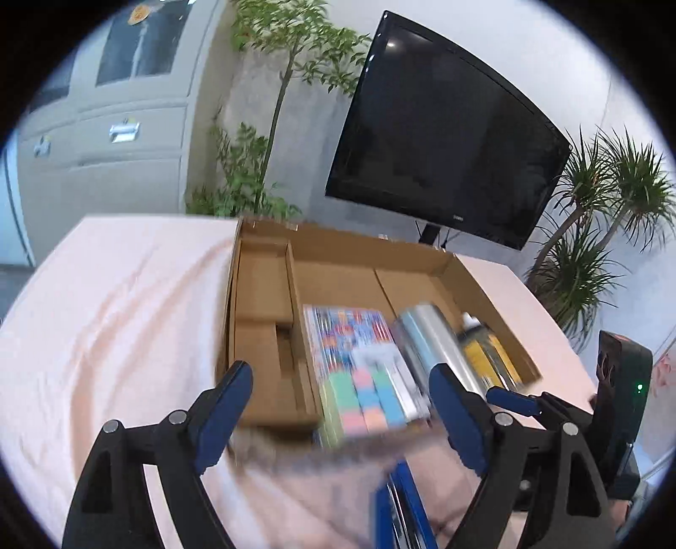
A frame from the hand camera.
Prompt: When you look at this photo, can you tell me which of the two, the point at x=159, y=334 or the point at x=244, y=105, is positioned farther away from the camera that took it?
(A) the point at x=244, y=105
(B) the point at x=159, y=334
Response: A

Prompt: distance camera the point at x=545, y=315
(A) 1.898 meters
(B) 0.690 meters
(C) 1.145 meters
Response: B

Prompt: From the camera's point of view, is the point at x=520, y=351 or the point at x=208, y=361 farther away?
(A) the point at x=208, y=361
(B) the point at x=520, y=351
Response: B

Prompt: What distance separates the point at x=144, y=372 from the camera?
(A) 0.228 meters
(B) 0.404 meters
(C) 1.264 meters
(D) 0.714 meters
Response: A

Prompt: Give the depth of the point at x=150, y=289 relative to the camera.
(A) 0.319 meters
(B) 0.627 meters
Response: A

